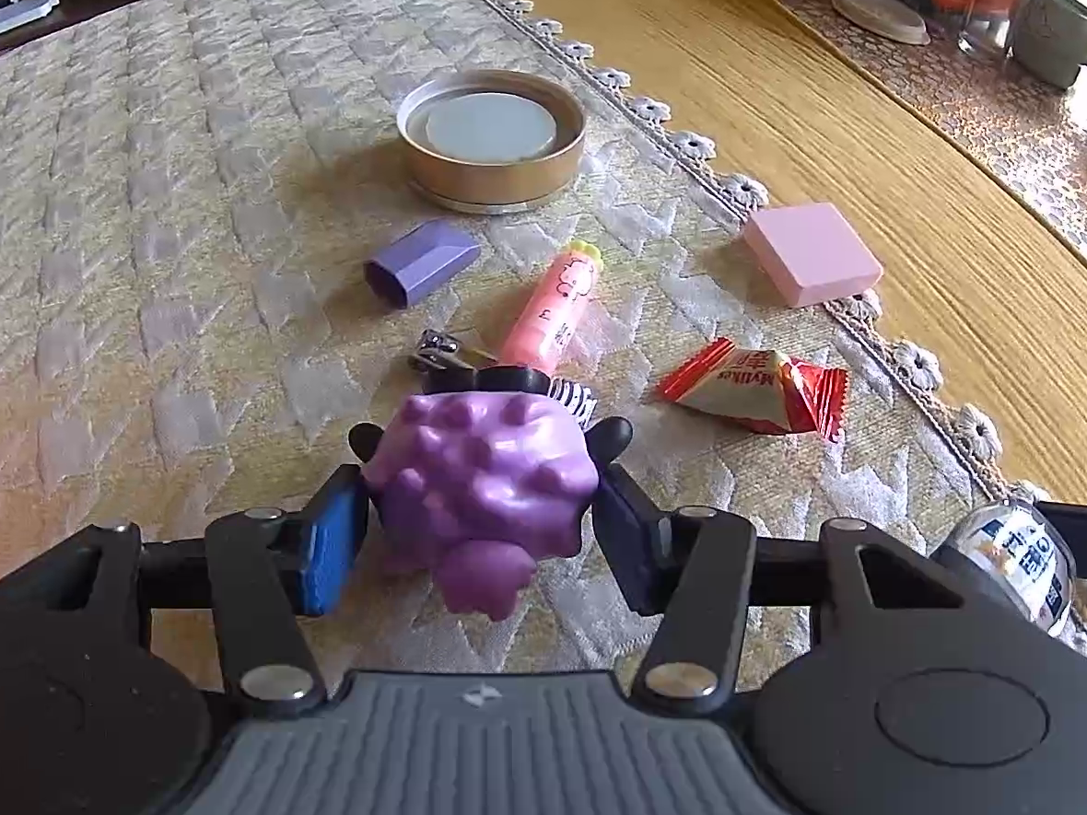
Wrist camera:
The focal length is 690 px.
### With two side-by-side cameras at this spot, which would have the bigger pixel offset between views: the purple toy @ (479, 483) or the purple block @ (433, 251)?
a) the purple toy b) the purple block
a) the purple toy

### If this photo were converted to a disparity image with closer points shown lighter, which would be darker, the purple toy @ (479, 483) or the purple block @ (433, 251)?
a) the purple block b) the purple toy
a) the purple block

